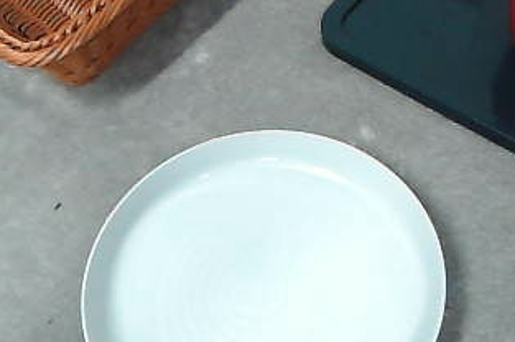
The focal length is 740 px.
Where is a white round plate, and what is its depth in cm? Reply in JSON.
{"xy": [267, 273], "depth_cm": 39.2}
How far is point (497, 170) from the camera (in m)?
0.39
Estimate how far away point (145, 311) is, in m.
0.40
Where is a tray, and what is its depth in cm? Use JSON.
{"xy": [422, 22], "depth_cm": 44.9}
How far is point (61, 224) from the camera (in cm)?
44.8
